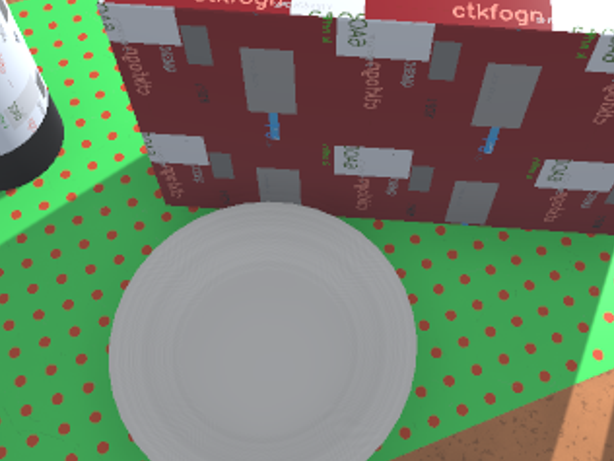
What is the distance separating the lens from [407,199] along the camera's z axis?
52.2cm

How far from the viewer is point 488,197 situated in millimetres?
511

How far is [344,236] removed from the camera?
0.526 m

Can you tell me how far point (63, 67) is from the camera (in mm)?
604

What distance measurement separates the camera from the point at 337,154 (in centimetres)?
48.1

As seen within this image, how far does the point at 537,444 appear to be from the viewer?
1.618 ft

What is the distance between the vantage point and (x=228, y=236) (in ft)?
1.748

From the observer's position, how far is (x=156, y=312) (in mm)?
516

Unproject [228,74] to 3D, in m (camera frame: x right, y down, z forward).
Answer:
(-0.038, -0.075, 0.420)

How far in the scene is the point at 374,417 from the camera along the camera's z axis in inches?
19.07
